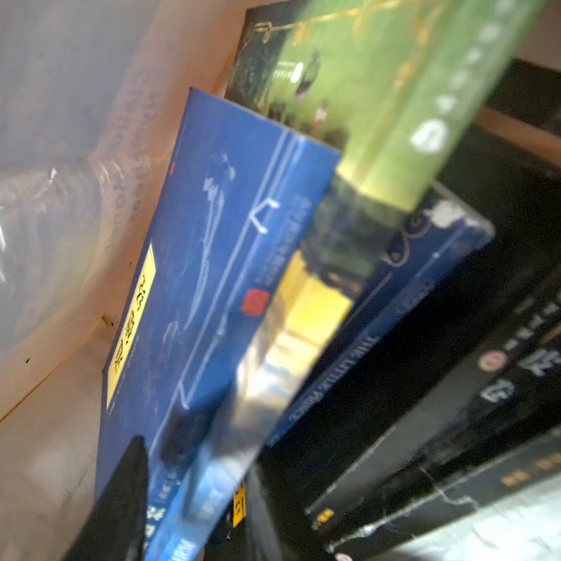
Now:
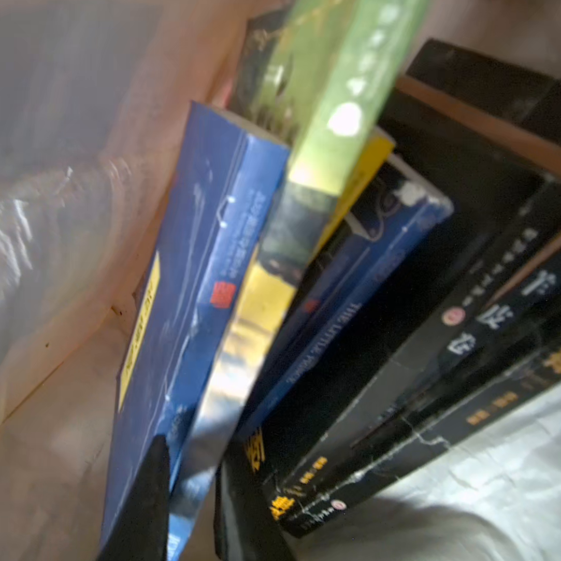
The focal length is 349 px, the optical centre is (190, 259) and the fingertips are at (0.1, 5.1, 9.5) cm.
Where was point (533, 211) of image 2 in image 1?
out of view
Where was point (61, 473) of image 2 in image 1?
[38, 503]
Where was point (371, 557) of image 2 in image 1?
out of view
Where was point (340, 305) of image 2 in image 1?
[354, 338]
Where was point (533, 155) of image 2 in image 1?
out of view
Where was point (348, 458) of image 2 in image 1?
[355, 508]
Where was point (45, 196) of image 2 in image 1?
[24, 199]
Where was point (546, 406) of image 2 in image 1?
out of view
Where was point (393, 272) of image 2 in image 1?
[418, 304]
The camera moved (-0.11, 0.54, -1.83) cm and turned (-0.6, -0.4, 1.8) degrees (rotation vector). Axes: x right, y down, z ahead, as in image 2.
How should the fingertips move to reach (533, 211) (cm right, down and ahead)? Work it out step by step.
Match in image 1: out of view, so can't triangulate
Depth by eye ~ 10.0 cm
Right of the camera = (x - centre x) * depth / focal length = (533 - 190) * 10.0 / 349 = 9.8 cm
Down from the camera = (y - centre y) * depth / focal length = (211 - 259) * 10.0 / 349 = -1.4 cm
Offset = (right, down, depth) - fingertips = (9.8, -1.4, 10.0) - (0.1, 5.1, 9.5) = (9.7, -6.5, 0.5) cm
Between the fingers? no
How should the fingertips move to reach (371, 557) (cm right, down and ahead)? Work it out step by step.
Match in image 1: out of view, so can't triangulate
Depth by eye ~ 15.9 cm
Right of the camera ~ 8.3 cm
Down from the camera ~ 12.7 cm
Offset = (right, down, depth) - fingertips = (8.3, 12.7, 15.9) - (0.1, 5.1, 9.5) = (8.2, 7.6, 6.4) cm
Between the fingers? no
